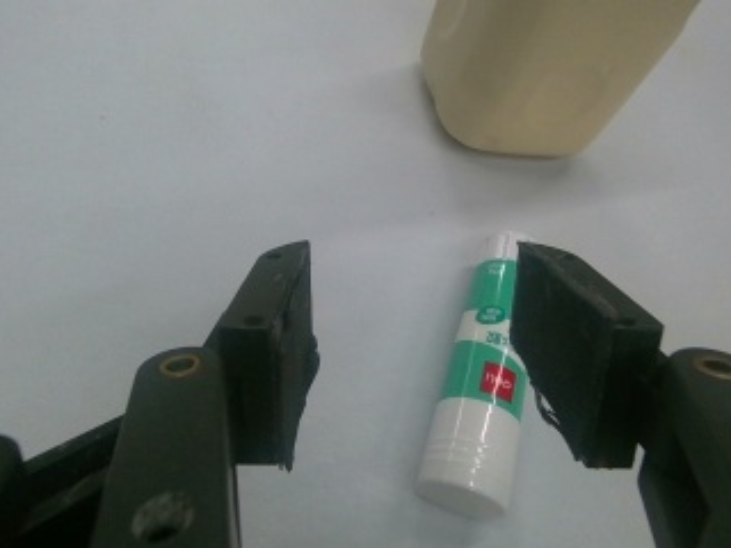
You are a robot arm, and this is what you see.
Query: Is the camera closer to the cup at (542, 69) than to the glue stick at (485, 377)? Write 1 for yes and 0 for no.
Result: 0
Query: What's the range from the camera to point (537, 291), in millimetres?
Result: The depth is 97 millimetres.
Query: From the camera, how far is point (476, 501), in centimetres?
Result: It's 13.7 centimetres away.
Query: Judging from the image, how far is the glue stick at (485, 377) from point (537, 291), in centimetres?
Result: 5.9 centimetres
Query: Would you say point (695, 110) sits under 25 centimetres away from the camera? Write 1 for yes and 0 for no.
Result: 0
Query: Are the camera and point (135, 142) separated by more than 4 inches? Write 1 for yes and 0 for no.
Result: 1
